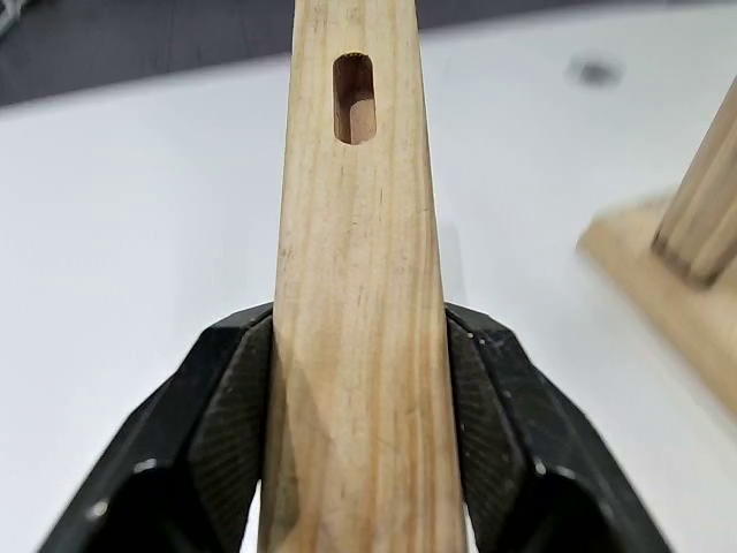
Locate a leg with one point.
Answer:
(358, 345)

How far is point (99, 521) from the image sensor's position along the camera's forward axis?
0.109 m
